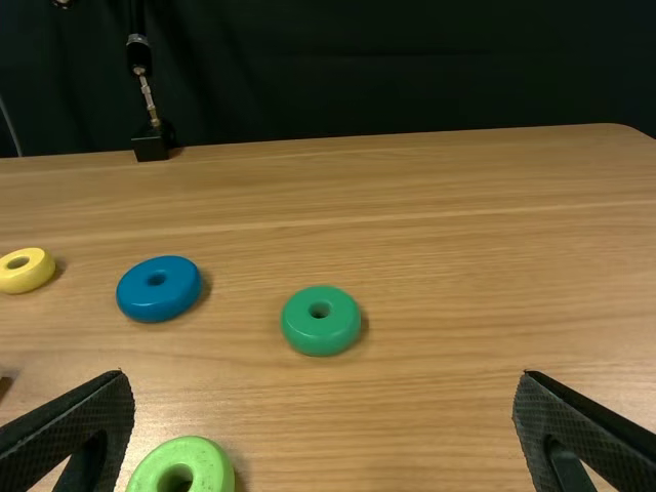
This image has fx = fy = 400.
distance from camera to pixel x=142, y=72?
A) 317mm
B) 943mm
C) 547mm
C) 547mm
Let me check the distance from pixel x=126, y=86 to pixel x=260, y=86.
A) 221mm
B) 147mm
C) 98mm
A) 221mm
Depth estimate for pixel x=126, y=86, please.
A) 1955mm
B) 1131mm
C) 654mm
C) 654mm
